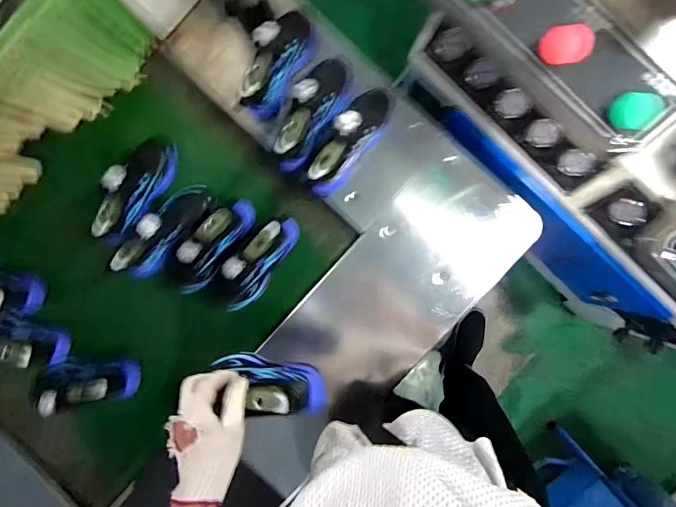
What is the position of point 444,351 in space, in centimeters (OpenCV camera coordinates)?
(37.1, 33.9, 138.5)

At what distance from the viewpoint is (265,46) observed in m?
0.664

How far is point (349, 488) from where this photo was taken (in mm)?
452

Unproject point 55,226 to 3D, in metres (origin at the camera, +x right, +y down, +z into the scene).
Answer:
(-0.564, -0.054, 0.828)

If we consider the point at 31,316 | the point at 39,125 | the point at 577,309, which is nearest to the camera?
the point at 39,125

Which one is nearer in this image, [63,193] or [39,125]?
[39,125]

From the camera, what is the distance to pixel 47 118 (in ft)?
2.331

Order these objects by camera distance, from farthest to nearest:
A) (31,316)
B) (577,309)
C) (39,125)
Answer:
(577,309) > (31,316) > (39,125)

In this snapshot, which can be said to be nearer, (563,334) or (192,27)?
(192,27)

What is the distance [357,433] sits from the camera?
617 millimetres

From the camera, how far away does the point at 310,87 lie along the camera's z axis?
25.58 inches

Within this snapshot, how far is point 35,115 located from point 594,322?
1.534 m

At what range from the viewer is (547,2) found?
468 millimetres

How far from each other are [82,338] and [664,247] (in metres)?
1.027

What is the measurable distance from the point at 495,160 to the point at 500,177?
1.54 inches

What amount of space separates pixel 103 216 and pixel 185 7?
0.407 m

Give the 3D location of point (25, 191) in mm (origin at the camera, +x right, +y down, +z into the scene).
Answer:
(-596, -119, 791)

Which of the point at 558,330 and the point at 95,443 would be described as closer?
the point at 95,443

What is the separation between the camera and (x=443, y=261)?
75.4 cm

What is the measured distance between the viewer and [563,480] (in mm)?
1242

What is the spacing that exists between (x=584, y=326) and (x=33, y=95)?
1.526m

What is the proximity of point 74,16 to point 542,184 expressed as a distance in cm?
85.4

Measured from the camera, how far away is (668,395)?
1.547 meters
